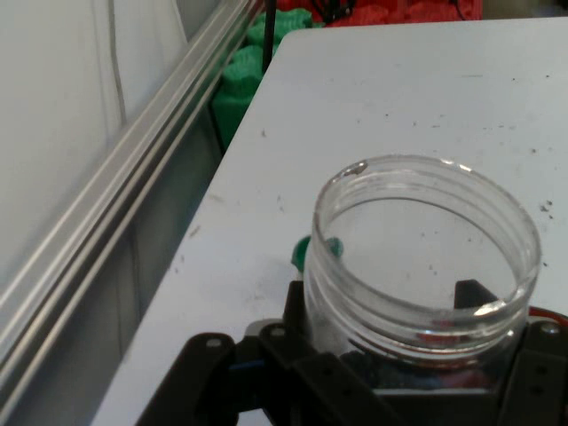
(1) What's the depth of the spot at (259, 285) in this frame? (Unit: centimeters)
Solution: 50.6 centimeters
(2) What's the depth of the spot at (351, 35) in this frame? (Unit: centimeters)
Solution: 84.5 centimeters
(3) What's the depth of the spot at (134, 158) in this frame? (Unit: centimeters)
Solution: 71.9 centimeters
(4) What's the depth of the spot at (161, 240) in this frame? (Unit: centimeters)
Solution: 92.6 centimeters
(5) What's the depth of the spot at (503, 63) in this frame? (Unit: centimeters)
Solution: 71.8 centimeters
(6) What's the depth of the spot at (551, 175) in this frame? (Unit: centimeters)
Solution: 55.2 centimeters
